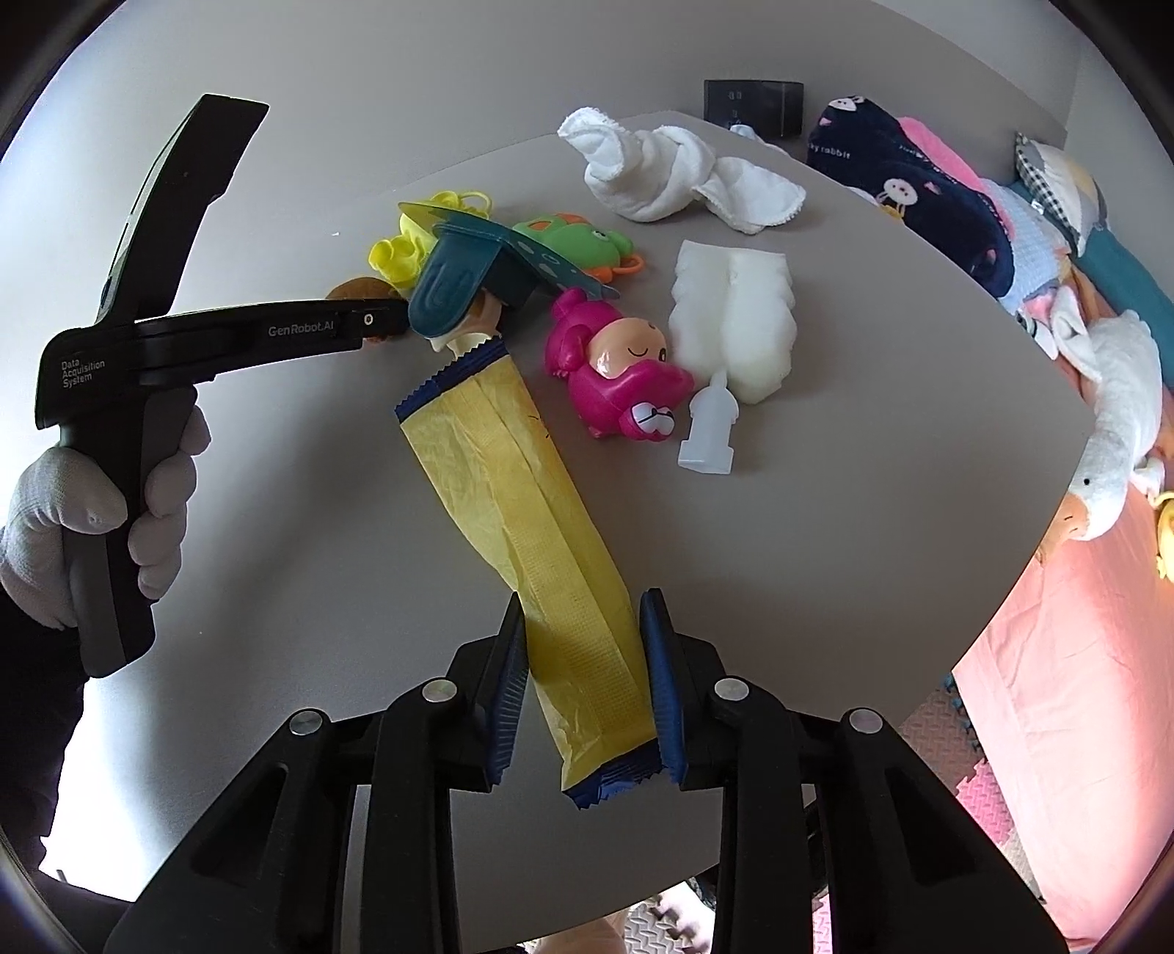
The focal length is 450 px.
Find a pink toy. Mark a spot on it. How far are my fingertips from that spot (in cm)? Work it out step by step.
Where the fingertips would meet: pixel (591, 617), depth ≈ 12.9 cm
Pink toy: pixel (625, 389), depth ≈ 13.5 cm
Forward = object depth - fingertip depth = 13.5 - 12.9 = 0.6 cm
Right of the fingertips ≈ 1.0 cm
Down from the fingertips ≈ -6.8 cm
Straight-line distance = sqrt(forward^2 + right^2 + down^2) = sqrt(0.6^2 + 1.0^2 + (-6.8)^2) = 6.9 cm
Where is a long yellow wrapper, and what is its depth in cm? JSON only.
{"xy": [483, 445], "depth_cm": 13.7}
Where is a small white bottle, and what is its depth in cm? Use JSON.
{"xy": [706, 452], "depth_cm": 14.1}
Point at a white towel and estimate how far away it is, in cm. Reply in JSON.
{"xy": [646, 177], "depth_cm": 19.3}
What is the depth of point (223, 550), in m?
0.162
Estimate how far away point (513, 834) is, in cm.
10.7
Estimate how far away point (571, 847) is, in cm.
10.4
